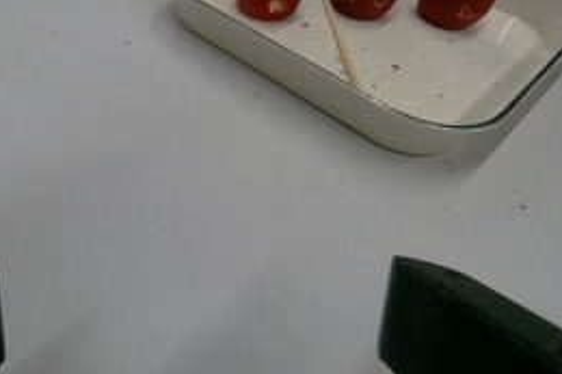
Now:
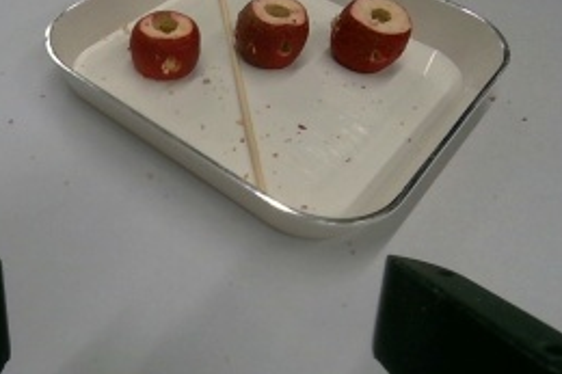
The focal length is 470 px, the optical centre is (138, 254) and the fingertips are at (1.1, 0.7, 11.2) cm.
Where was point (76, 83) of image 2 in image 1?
[188, 5]
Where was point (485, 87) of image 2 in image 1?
out of view
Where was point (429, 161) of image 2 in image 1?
[517, 99]
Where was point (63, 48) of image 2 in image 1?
out of view
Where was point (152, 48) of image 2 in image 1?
out of view
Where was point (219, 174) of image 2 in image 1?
[324, 79]
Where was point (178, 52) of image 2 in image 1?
out of view
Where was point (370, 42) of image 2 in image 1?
out of view
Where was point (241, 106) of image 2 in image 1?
[339, 46]
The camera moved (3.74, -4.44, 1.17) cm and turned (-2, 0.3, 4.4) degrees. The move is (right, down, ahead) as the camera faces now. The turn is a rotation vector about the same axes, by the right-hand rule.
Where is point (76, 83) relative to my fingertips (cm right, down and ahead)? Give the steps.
In image 1: (188, 5)
Lens distortion: small
Without the rotation = (188, 5) rotated by (2, -0.3, -4.4) degrees = (166, -19)
Shift in y = -19 - 83 = -102 px
Pixels from centre = -19 - 254 = -273 px
Depth = (focal length * move down - pixels from centre * move ahead) / shift = (470 * (-4.44) - (-273) * 1.17) / (-102) = (-2086.8 - (-319.41)) / (-102) = -1767.39 / (-102) = 17.3 cm
Right of the camera = (x - centre x) * depth / focal length = (76 - 138) * 17.3 / 470 = -2.3 cm
Down from the camera = (y - centre y) * depth / focal length = (83 - 254) * 17.3 / 470 = -6.3 cm
Offset = (right, down, depth) - fingertips = (-2.3, -6.3, 17.3) - (1.1, 0.7, 11.2) = (-3.4, -7.0, 6.1) cm
Between the fingers? no
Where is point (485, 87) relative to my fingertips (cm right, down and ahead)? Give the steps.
In image 1: out of view, so can't triangulate
Depth: about 17.3 cm
Right of the camera = (x - centre x) * depth / focal length = (485 - 138) * 17.3 / 470 = 12.8 cm
Down from the camera = (y - centre y) * depth / focal length = (87 - 254) * 17.3 / 470 = -6.1 cm
Offset = (right, down, depth) - fingertips = (12.8, -6.1, 17.3) - (1.1, 0.7, 11.2) = (11.7, -6.8, 6.1) cm
Between the fingers? no
